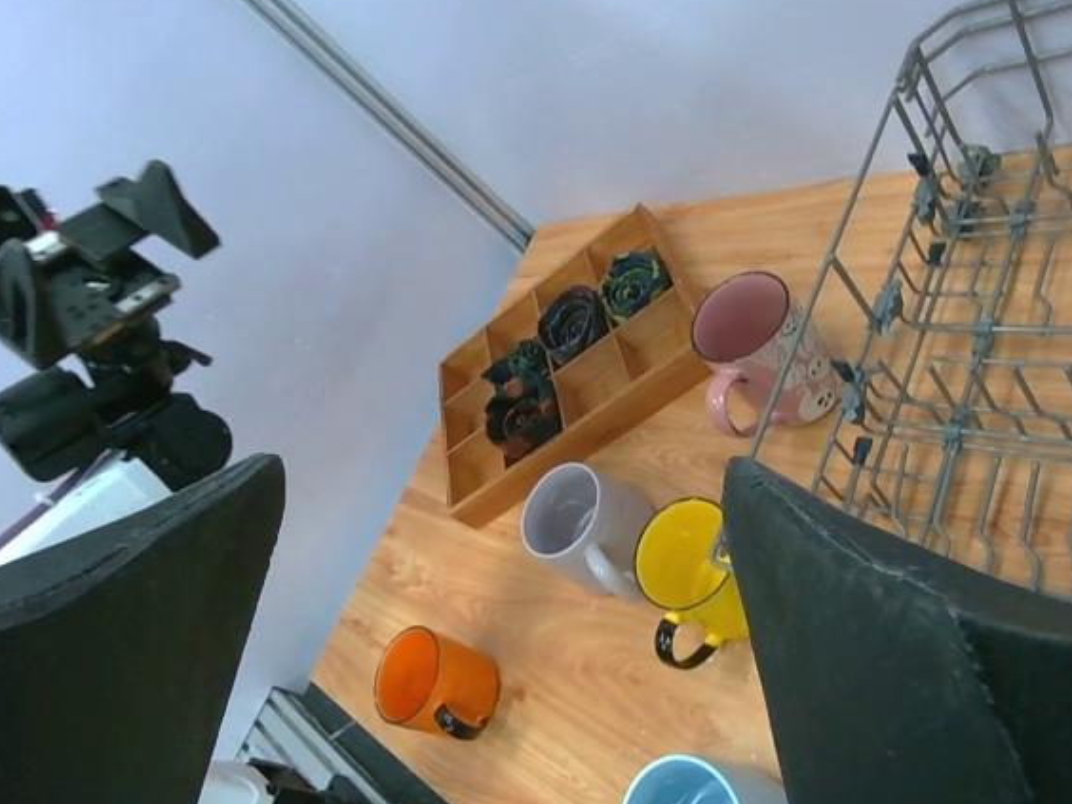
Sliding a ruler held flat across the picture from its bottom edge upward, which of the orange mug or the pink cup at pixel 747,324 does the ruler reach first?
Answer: The orange mug
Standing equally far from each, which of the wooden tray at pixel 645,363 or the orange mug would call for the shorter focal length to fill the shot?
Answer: The wooden tray
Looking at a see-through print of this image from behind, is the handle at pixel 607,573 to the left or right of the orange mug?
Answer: Left
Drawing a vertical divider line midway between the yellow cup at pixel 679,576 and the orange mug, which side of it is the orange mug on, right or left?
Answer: Left
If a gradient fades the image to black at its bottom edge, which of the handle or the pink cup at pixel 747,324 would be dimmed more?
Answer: The handle
